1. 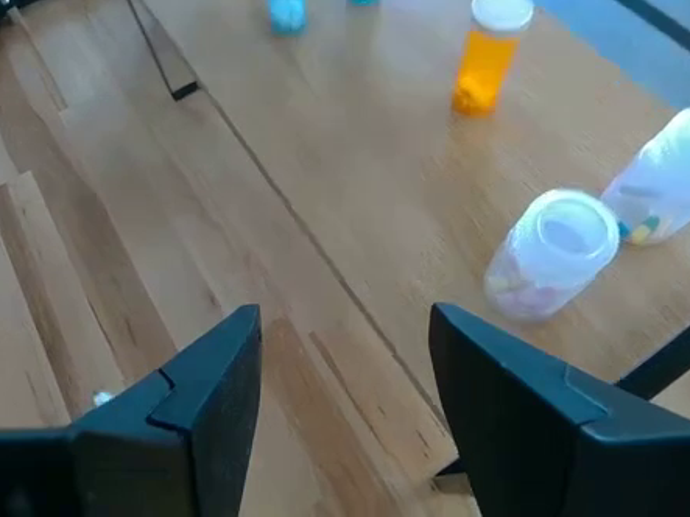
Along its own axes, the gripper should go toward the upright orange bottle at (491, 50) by 2.9 inches right and 2.2 inches up.
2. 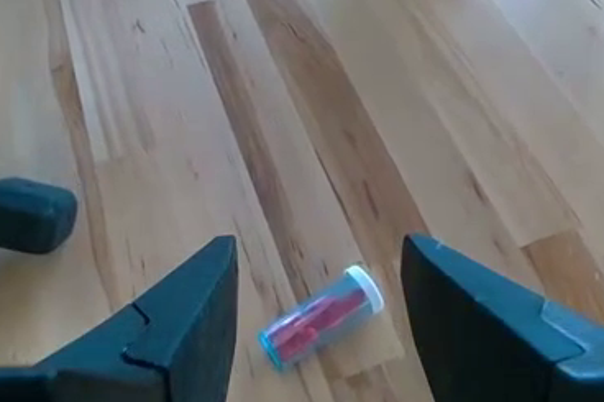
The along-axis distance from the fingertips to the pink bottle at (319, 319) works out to 5.1 inches.
